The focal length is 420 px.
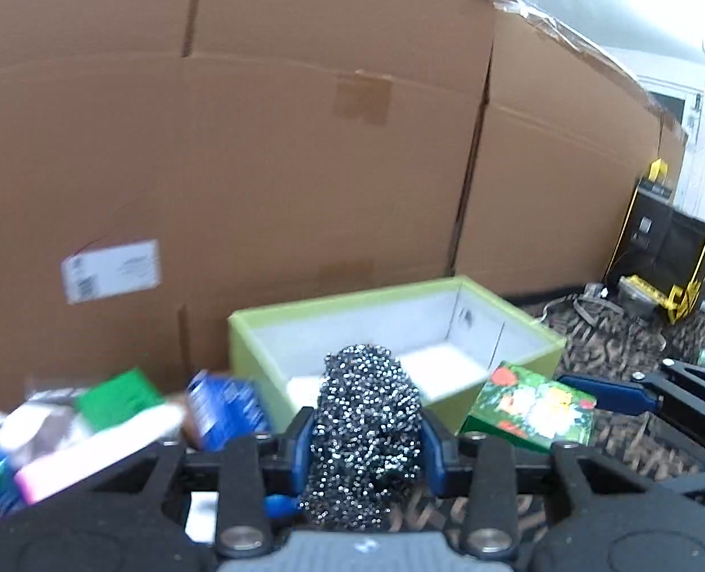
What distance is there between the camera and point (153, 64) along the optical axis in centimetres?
26.2

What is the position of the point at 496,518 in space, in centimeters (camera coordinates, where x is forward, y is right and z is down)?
(6.3, 2.5, 4.1)

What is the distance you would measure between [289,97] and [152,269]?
18.7 centimetres

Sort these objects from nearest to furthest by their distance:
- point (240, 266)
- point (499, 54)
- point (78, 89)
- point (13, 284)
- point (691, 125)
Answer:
1. point (78, 89)
2. point (13, 284)
3. point (240, 266)
4. point (499, 54)
5. point (691, 125)

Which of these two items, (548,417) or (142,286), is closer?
(548,417)

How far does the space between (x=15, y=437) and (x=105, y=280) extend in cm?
15.0

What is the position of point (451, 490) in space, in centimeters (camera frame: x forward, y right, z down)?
(9.2, 2.4, 4.9)

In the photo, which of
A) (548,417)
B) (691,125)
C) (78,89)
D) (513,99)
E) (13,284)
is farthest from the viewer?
(691,125)

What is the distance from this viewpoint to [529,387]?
19.5cm

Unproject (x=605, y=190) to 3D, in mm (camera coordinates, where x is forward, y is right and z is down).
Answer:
(691, 479, -191)

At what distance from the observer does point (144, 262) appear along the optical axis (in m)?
0.33

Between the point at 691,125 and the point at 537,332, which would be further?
the point at 691,125

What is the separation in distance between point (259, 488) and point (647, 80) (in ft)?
11.29

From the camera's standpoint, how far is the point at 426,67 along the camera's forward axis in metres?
0.40

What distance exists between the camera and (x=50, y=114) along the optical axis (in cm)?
23.3

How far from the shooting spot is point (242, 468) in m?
0.08

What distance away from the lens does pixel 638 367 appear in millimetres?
527

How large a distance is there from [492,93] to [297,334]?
0.36m

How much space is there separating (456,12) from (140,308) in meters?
0.44

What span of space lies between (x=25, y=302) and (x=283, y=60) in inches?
11.60

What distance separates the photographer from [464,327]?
0.50m

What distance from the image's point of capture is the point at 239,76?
0.30 metres
